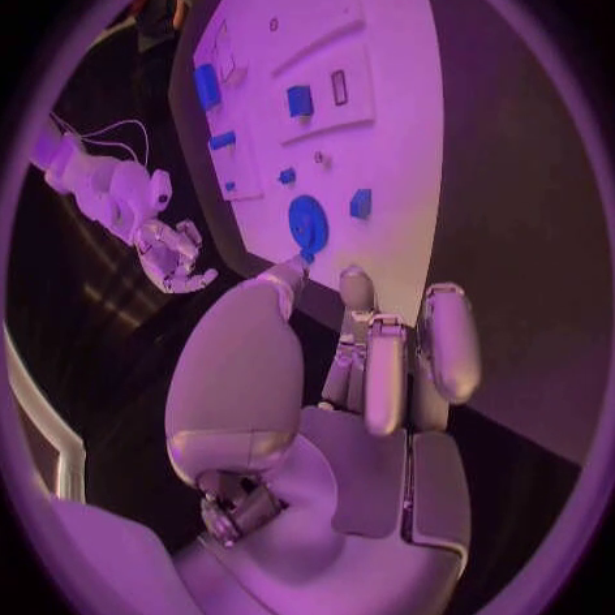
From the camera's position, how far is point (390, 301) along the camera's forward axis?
19.3 cm

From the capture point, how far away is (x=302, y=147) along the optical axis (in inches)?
6.40

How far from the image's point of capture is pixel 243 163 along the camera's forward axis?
234 millimetres

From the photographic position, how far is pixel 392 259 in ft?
0.539

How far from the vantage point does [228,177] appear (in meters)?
0.282

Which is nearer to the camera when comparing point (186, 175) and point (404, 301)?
point (404, 301)

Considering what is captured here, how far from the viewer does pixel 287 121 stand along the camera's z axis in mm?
149

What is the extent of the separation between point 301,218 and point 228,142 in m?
0.153

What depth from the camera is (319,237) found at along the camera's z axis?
20.9 cm

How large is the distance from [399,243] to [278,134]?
0.546ft

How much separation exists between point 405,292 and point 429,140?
121 mm

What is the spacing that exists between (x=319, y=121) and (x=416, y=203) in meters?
0.104

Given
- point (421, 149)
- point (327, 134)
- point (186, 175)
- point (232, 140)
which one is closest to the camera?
point (421, 149)

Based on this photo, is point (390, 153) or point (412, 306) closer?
point (390, 153)

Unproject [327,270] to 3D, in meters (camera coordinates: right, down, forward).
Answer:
(0.029, -0.043, 0.249)

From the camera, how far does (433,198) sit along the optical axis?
0.349ft

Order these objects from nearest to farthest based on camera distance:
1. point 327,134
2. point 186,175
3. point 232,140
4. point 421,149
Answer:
point 421,149
point 327,134
point 232,140
point 186,175

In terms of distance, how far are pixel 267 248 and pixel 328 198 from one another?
194 mm

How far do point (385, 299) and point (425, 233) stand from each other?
0.274 ft

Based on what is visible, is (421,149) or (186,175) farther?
(186,175)

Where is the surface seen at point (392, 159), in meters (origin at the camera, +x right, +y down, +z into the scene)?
(0.068, -0.095, 0.112)

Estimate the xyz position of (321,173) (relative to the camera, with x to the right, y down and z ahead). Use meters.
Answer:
(0.014, -0.115, 0.168)

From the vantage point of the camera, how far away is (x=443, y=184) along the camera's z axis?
0.311ft
